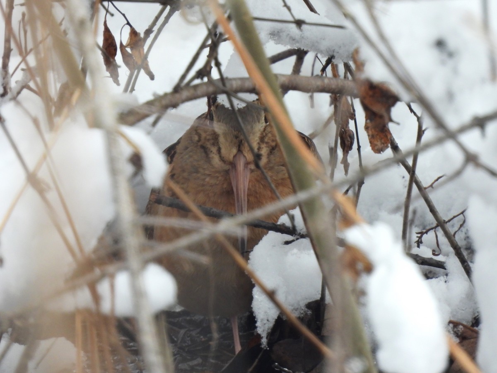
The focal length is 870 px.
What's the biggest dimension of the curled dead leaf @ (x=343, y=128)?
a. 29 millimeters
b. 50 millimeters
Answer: b. 50 millimeters
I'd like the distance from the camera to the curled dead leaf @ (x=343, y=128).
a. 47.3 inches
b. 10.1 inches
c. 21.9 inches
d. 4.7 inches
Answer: c. 21.9 inches
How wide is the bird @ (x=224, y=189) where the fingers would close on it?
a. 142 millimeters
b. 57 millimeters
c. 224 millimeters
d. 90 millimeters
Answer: d. 90 millimeters
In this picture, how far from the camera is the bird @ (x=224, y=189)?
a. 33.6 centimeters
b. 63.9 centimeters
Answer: b. 63.9 centimeters
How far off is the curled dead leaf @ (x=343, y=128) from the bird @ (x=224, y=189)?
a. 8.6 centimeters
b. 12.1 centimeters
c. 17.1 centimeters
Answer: b. 12.1 centimeters
